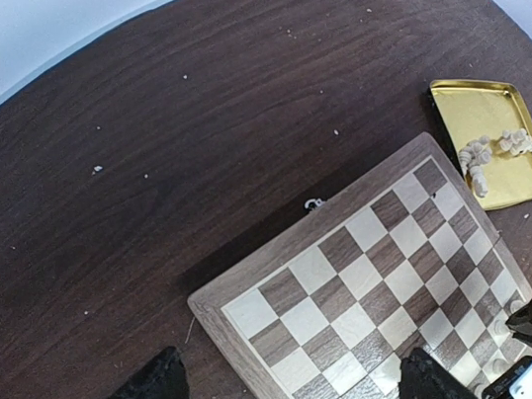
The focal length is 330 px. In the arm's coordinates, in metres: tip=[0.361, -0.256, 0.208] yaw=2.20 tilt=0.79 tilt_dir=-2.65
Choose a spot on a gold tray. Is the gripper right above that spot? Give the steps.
Gold tray: pixel (476, 109)
Going straight down, the gripper lands at: (266, 335)
Error right in the picture ≈ 0.273 m
Error up in the picture ≈ 0.266 m
Picture right, in the arm's axes = (cos(yaw), sin(yaw)) = (cos(2.20), sin(2.20)) = (-0.589, 0.808)
Picture up, in the arm's axes = (-sin(yaw), cos(yaw)) = (-0.808, -0.589)
Move = error right * picture right + error up * picture up = 0.273 * (-0.589, 0.808) + 0.266 * (-0.808, -0.589) = (-0.376, 0.064) m
Goal = tip + move = (0.361, -0.256) + (-0.376, 0.064) = (-0.015, -0.192) m
Distance to move = sqrt((-0.376)^2 + 0.064^2) = 0.381 m
Lined up (within 0.02 m)? 0.381 >= 0.02, so no
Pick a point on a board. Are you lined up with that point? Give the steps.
Board: pixel (399, 267)
Going straight down, the gripper lands at: (266, 335)
Error right in the picture ≈ 0.117 m
Error up in the picture ≈ 0.057 m
Picture right, in the arm's axes = (cos(yaw), sin(yaw)) = (cos(2.20), sin(2.20)) = (-0.589, 0.808)
Picture up, in the arm's axes = (-sin(yaw), cos(yaw)) = (-0.808, -0.589)
Move = error right * picture right + error up * picture up = 0.117 * (-0.589, 0.808) + 0.057 * (-0.808, -0.589) = (-0.115, 0.061) m
Goal = tip + move = (0.361, -0.256) + (-0.115, 0.061) = (0.246, -0.195) m
Distance to move = sqrt((-0.115)^2 + 0.061^2) = 0.130 m
Lined up (within 0.02 m)? 0.130 >= 0.02, so no
